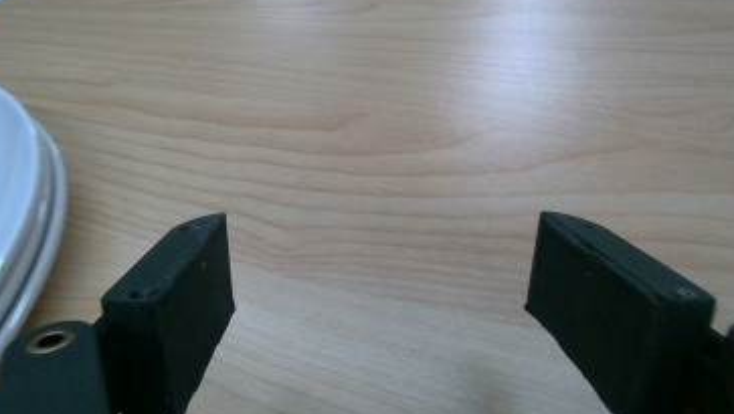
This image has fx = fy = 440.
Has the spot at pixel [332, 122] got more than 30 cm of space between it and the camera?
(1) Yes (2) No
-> (2)
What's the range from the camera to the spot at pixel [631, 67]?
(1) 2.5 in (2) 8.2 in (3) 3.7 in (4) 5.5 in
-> (2)
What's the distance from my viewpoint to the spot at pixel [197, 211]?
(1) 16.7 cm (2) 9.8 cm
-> (1)
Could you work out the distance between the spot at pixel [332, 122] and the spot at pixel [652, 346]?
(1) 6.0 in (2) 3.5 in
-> (1)
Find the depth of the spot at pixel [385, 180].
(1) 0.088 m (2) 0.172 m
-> (2)
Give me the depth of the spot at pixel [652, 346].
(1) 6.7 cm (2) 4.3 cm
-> (1)
